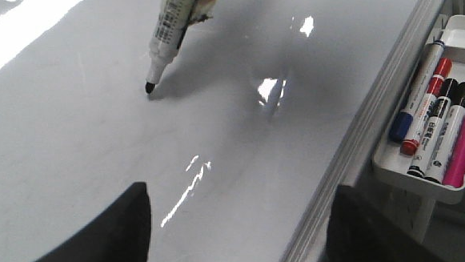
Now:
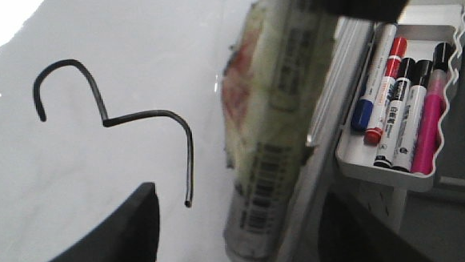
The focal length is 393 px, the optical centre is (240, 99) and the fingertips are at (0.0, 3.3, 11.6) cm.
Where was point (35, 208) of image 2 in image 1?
[140, 155]
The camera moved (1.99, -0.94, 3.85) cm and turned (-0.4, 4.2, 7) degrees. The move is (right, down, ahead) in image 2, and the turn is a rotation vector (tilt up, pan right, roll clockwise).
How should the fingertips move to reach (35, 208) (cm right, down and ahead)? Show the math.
Same point in image 1: (140, 155)
Lens distortion: small
With the camera's turn undone = (140, 155) rotated by (0.4, -4.2, -7) degrees = (117, 167)
Parallax in x = 117 − 35 = 82 px
Pixels from centre = 117 − 240 = -123 px
Depth = (focal length × move right − pixels from centre × move ahead) ÷ parallax = (393 × 1.99 − (-123) × 3.85) ÷ 82 = (782.07 − (-473.55)) ÷ 82 = 1255.62 ÷ 82 = 15.3 cm
Right of the camera = (x − centre x) × depth ÷ focal length = (35 − 240) × 15.3 ÷ 393 = -8.0 cm
Down from the camera = (y − centre y) × depth ÷ focal length = (208 − 99) × 15.3 ÷ 393 = 4.2 cm
Offset = (right, down, depth) − fingertips = (-8.0, 4.2, 15.3) − (0.0, 3.3, 11.6) = (-8.0, 0.9, 3.7) cm
Between the fingers? no
